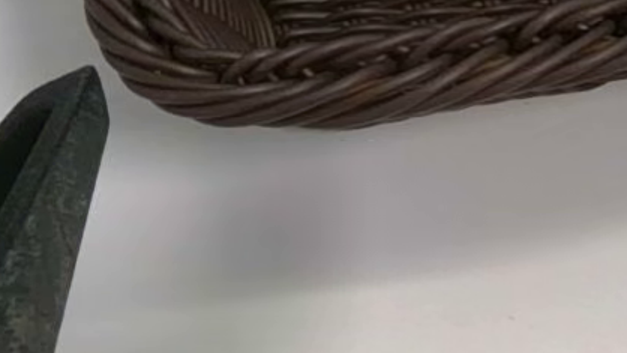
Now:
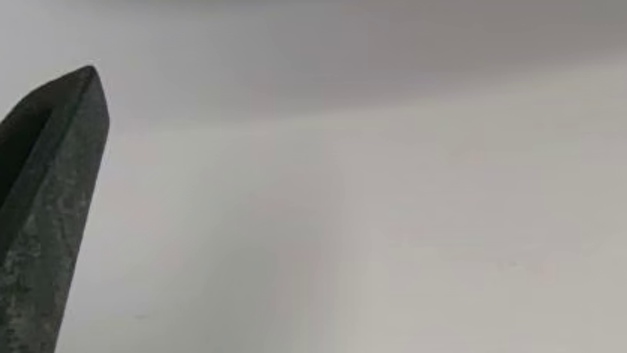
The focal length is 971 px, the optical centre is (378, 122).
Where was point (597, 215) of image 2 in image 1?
out of view
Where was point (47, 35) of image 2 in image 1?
hidden
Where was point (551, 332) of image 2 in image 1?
out of view
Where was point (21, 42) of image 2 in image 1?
hidden
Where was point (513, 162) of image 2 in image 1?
[537, 347]
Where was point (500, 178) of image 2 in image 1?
out of view
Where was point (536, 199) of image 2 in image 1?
out of view
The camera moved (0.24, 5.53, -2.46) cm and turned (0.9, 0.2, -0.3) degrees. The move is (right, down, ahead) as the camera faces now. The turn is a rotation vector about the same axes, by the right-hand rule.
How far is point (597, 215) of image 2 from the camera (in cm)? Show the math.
In image 1: out of view, so can't triangulate
Depth by eye ≈ 29.0 cm
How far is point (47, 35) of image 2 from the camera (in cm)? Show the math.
In image 1: hidden, so can't triangulate
Depth by eye ≈ 31.6 cm
